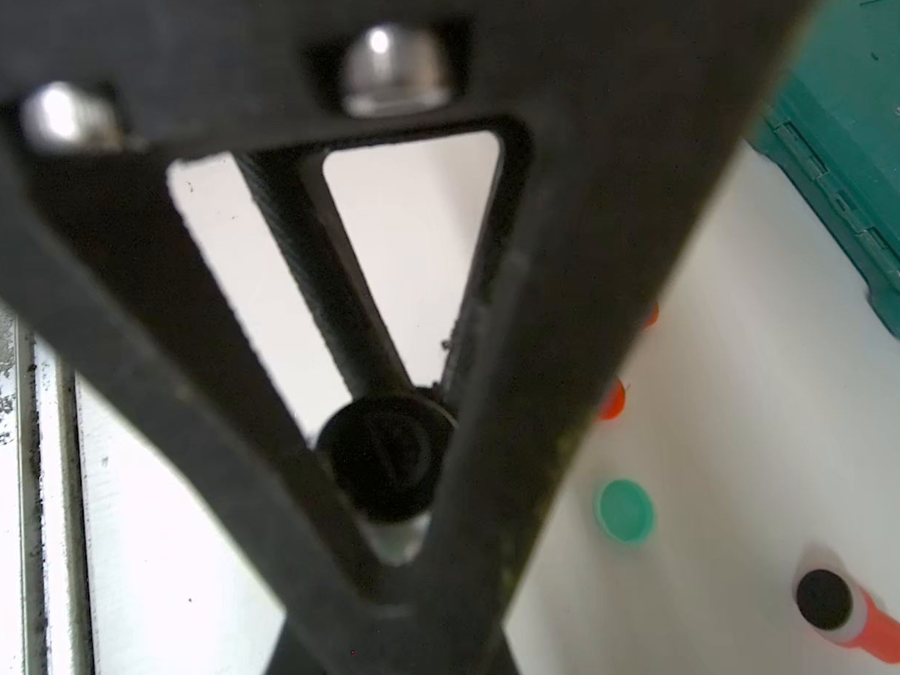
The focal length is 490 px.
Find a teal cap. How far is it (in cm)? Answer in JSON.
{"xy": [621, 502], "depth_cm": 23.7}
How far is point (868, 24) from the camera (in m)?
0.31
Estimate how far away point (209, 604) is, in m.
0.21
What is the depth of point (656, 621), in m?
0.22
